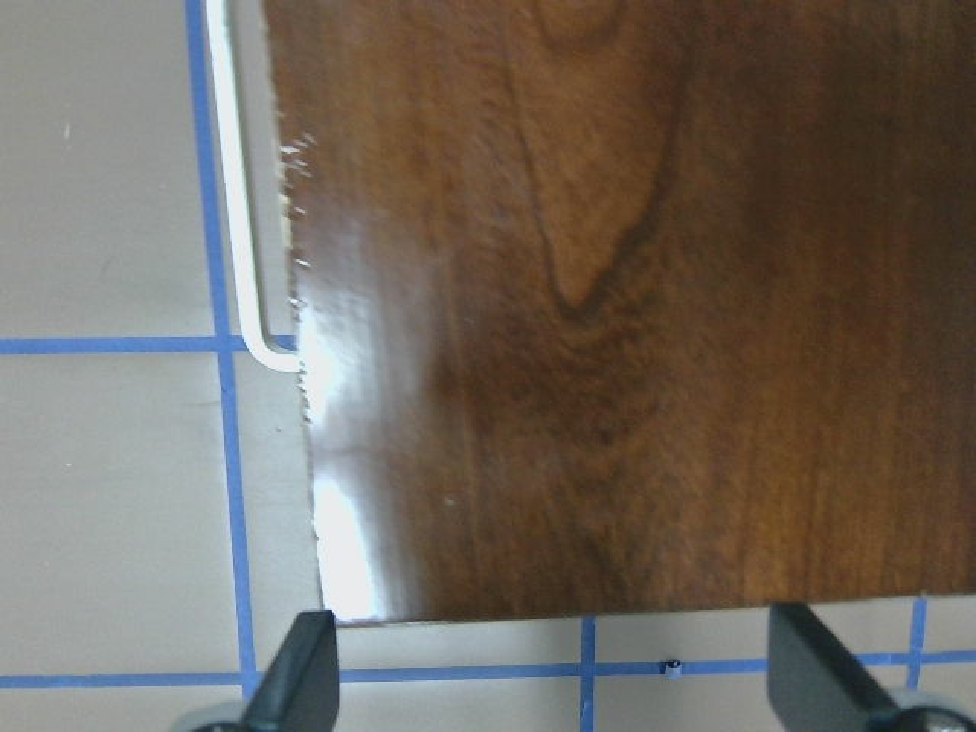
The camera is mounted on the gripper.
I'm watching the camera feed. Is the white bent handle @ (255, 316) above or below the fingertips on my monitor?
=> above
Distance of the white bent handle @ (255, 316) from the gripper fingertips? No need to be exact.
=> 31 cm
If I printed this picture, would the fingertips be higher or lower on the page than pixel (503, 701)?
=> higher
